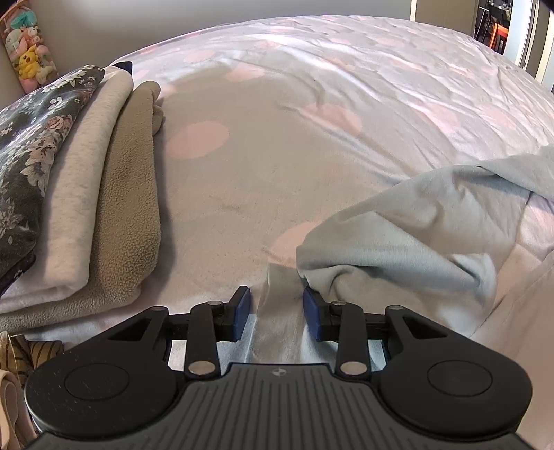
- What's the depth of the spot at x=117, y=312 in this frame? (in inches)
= 6.4
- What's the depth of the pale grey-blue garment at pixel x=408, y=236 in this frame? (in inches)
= 5.9
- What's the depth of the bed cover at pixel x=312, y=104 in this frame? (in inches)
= 11.1
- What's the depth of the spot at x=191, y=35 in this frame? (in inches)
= 23.6
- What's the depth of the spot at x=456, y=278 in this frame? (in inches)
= 5.4
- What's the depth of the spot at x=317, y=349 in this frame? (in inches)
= 5.5
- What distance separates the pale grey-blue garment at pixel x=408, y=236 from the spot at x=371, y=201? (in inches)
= 1.8
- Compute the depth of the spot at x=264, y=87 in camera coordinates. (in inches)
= 12.4
